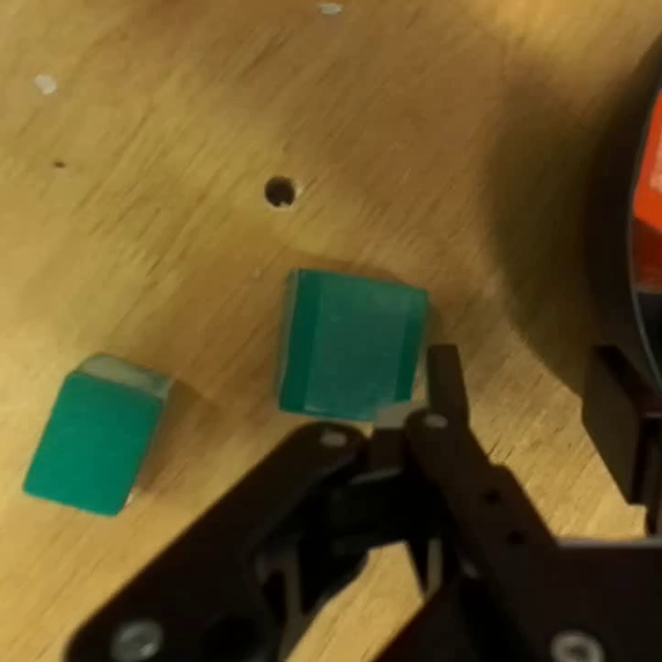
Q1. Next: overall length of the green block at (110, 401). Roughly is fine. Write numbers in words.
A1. forty millimetres

